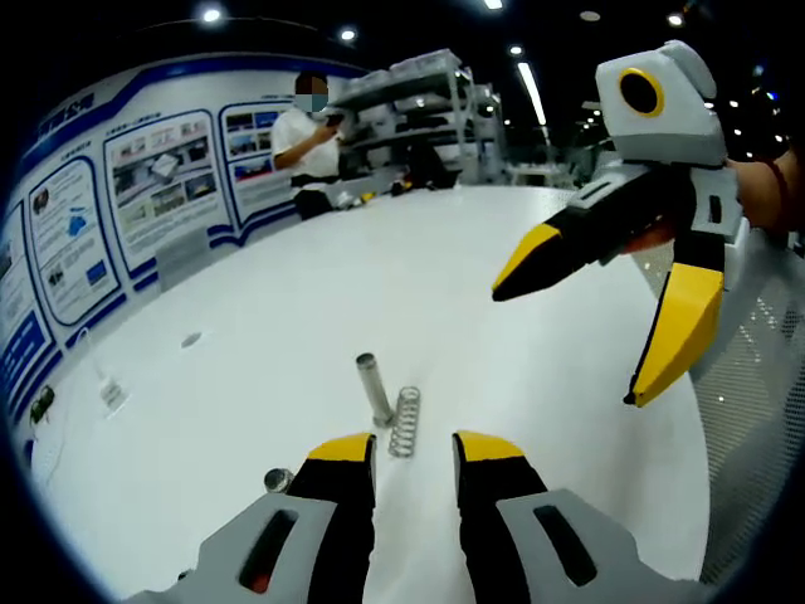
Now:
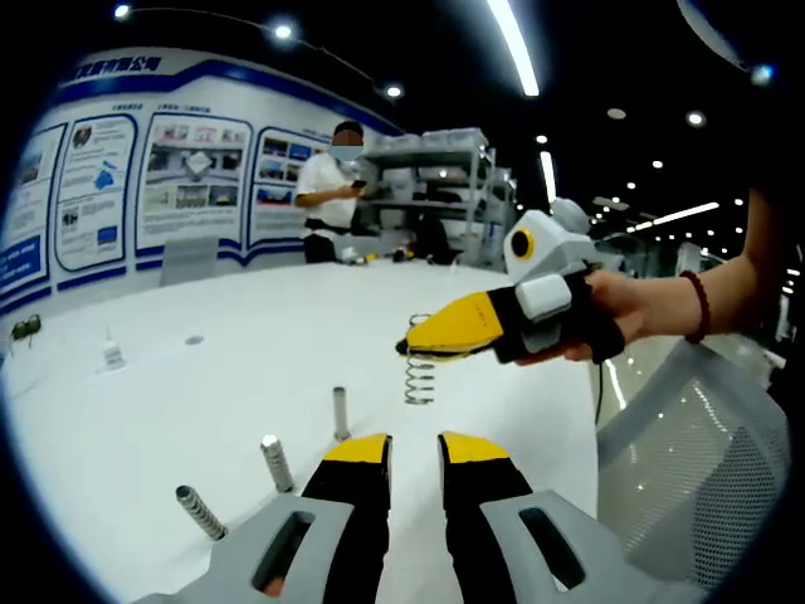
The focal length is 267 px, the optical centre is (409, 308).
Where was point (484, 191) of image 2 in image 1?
[469, 111]
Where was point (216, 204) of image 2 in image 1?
[196, 196]
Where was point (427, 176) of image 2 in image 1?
[404, 108]
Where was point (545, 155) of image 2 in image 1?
[523, 66]
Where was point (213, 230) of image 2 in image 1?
[199, 223]
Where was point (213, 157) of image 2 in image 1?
[178, 155]
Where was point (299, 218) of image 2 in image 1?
[284, 181]
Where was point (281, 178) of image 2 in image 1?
[254, 149]
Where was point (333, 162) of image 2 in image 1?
[303, 115]
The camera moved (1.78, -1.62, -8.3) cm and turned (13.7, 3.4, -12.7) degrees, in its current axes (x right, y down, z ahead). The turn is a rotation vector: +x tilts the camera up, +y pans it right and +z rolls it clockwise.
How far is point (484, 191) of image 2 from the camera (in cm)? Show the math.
Match in image 1: (469, 111)
Lens distortion: too large to triangulate
Depth ~ 304.2 cm
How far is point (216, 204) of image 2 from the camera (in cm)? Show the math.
Match in image 1: (196, 196)
Lens distortion: too large to triangulate
Depth ~ 159.1 cm
